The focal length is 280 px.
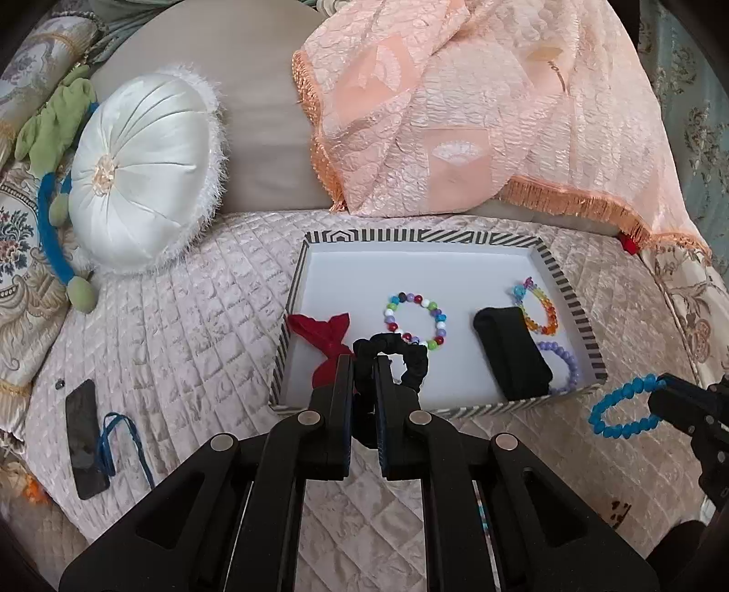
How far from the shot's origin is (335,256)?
1.209ft

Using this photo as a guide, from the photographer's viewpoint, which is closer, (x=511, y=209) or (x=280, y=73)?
(x=280, y=73)

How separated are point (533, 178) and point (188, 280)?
0.555 m

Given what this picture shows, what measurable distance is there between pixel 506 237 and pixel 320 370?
0.300 meters

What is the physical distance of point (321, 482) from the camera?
195 mm

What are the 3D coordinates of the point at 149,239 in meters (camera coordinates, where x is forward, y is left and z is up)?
(0.335, 0.325, 0.091)

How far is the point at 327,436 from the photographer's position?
0.245 ft

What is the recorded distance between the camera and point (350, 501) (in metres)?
0.183

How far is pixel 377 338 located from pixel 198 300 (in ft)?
0.975

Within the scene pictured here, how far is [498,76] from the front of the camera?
29.5 cm

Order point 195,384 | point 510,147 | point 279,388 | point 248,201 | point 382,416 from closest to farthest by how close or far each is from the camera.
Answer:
point 382,416 < point 279,388 < point 195,384 < point 510,147 < point 248,201

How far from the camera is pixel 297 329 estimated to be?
25.8cm

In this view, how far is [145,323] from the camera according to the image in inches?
12.19

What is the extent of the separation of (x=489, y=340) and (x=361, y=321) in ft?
0.446

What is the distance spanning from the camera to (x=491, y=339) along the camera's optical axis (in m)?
0.258

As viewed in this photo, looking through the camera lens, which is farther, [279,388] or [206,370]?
[206,370]

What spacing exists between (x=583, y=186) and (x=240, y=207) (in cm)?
64.7

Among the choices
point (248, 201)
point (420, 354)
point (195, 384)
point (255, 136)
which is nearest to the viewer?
point (420, 354)

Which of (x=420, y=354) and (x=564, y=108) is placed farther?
(x=564, y=108)

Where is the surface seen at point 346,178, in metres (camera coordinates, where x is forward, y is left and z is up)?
(0.426, 0.024, 0.194)

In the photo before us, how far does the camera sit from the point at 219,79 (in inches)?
12.90

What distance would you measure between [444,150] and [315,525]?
474mm

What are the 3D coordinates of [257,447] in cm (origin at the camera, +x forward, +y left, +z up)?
(7.1, 3.1, -4.4)
